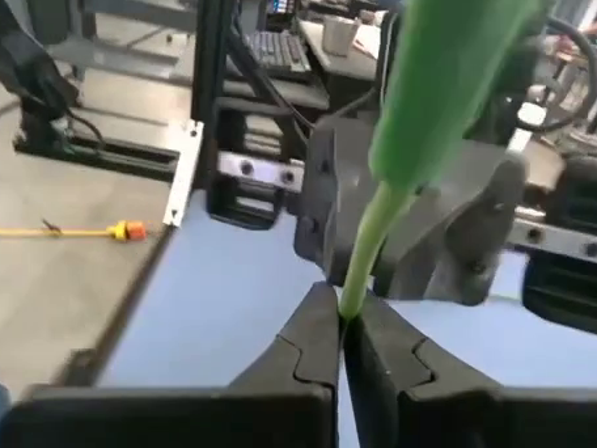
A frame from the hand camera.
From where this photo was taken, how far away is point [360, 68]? Around 0.946 metres.
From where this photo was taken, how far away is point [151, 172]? Around 0.643 metres.
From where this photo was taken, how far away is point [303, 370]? Around 0.062 metres.
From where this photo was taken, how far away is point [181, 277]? Around 0.484 metres.
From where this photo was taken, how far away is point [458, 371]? Around 0.062 metres.
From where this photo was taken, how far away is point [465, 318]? Around 0.526 metres.
